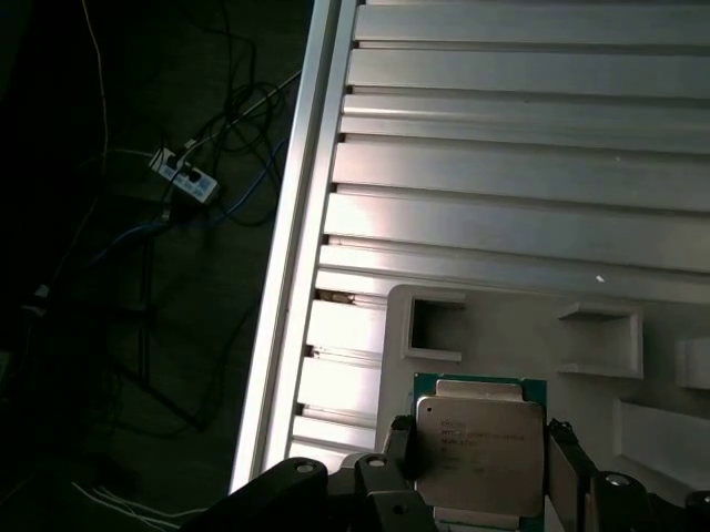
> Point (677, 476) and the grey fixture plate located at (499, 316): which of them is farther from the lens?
the grey fixture plate located at (499, 316)
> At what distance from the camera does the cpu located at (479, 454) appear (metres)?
0.144 m
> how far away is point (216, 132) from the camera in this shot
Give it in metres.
1.155 m
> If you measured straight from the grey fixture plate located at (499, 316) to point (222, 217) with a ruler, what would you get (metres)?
0.958 m
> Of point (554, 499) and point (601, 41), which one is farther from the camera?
point (601, 41)
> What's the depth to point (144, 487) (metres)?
1.000 m
